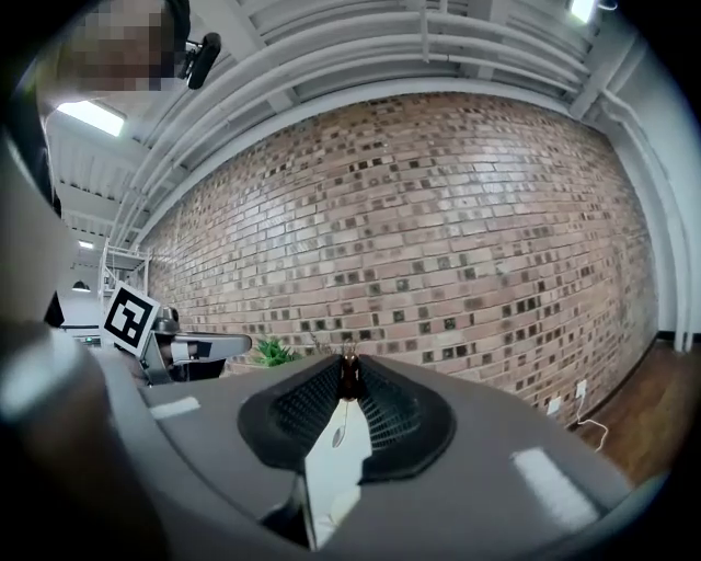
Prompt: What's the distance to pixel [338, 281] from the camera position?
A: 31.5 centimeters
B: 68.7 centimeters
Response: B: 68.7 centimeters

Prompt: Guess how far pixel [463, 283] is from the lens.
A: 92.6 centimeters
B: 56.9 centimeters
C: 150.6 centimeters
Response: B: 56.9 centimeters

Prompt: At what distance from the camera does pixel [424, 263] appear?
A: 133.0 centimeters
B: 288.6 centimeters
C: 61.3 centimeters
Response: C: 61.3 centimeters

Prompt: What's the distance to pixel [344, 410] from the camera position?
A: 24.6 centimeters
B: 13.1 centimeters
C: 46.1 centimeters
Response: C: 46.1 centimeters

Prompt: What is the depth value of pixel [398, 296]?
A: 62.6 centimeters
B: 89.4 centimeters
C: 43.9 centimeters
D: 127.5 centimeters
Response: A: 62.6 centimeters

